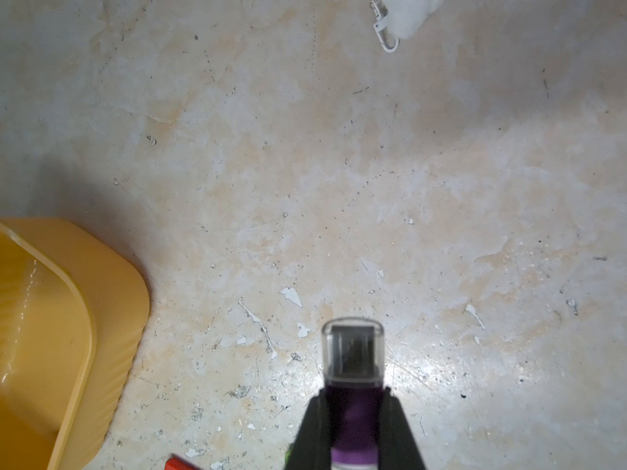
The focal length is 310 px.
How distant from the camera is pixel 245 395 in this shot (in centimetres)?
28.5

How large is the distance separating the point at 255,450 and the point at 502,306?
0.809 feet

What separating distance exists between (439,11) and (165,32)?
219 millimetres

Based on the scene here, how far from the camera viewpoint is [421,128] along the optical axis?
0.215m

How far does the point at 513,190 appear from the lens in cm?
20.0

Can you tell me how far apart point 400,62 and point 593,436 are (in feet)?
0.931

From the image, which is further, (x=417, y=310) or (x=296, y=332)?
(x=296, y=332)

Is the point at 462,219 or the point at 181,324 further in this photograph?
the point at 181,324

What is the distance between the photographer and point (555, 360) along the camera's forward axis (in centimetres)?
20.1

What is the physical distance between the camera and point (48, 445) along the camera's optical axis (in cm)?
33.4

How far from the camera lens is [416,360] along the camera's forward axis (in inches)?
9.15

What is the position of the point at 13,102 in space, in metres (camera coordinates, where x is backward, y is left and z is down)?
(-0.334, 0.289, -0.119)

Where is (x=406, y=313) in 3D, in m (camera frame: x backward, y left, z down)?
(-0.231, -0.073, 0.057)

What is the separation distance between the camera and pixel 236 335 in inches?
11.09

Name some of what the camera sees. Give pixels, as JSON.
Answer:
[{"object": "purple clear-capped flash drive", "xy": [351, 413]}]

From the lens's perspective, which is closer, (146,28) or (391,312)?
(391,312)

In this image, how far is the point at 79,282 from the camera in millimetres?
241

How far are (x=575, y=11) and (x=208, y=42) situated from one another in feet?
0.857
